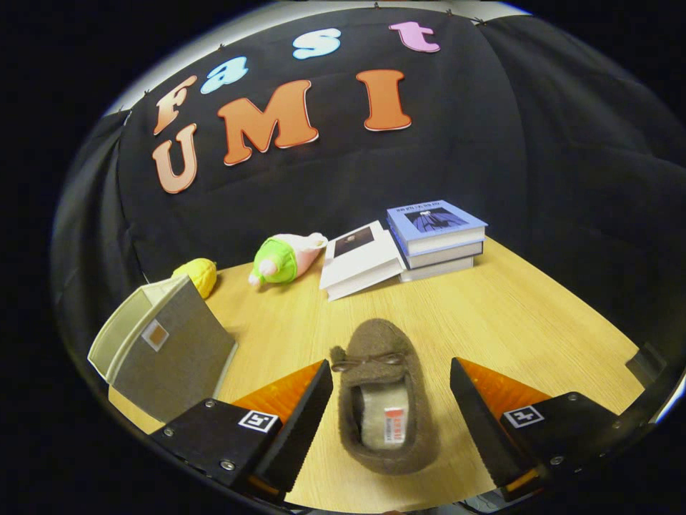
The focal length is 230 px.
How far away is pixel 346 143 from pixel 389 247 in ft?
1.600

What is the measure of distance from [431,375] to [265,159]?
0.836m

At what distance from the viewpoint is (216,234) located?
857 mm

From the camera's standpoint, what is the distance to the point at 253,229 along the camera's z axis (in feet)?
2.770

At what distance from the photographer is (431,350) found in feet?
0.883

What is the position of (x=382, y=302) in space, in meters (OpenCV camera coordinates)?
(0.068, 0.090, 0.402)

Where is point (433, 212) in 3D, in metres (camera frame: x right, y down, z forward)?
(0.207, -0.125, 0.509)

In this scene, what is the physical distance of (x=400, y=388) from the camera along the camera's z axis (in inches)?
6.93

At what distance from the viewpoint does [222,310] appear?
520 millimetres

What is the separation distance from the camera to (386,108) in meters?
0.636

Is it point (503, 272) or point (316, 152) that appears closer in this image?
point (503, 272)

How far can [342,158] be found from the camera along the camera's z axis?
0.727m

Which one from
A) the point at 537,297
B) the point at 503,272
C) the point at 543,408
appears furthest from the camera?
the point at 503,272

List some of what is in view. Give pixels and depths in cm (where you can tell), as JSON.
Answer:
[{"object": "grey box", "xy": [166, 347]}, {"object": "brown shoe", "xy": [384, 401]}, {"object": "tabletop", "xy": [533, 322], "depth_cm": 23.7}]

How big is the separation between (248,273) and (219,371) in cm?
42.9

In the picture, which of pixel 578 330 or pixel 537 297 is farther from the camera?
pixel 537 297

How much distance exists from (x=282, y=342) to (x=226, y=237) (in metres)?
0.666

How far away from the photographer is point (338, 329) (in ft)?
1.198
